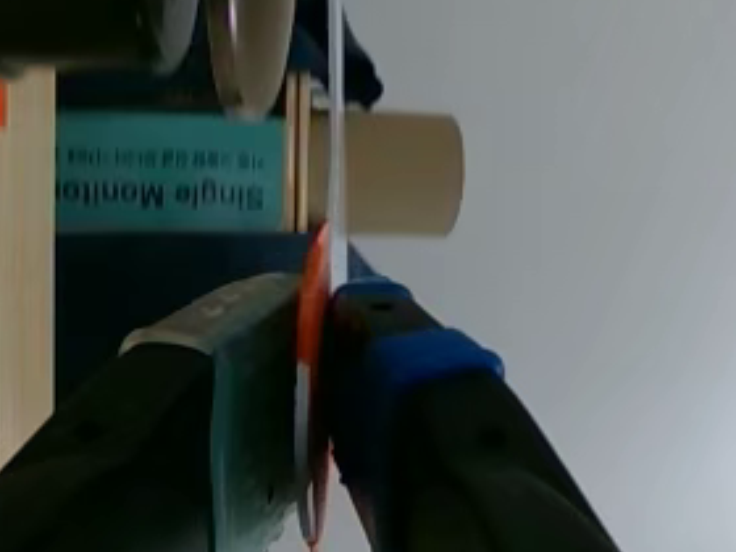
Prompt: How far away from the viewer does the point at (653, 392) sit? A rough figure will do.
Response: 1.5 m.

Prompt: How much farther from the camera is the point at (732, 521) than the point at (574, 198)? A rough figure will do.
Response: 0.5 m.

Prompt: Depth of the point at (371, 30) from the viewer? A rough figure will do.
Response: 1.1 m.

